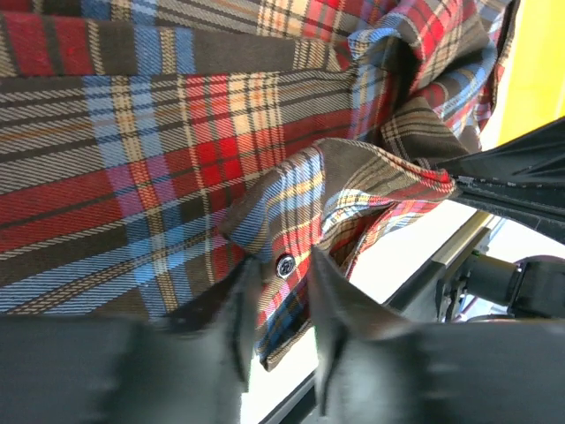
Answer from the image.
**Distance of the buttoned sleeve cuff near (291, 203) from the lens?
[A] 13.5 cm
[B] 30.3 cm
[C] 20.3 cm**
A

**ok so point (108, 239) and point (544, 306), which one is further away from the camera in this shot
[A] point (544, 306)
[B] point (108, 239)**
A

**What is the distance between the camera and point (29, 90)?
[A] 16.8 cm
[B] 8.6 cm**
B

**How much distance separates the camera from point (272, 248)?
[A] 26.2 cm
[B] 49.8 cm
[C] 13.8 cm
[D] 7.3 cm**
C

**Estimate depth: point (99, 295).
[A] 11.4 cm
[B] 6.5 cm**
A

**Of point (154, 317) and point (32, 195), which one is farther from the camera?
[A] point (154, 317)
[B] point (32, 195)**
A

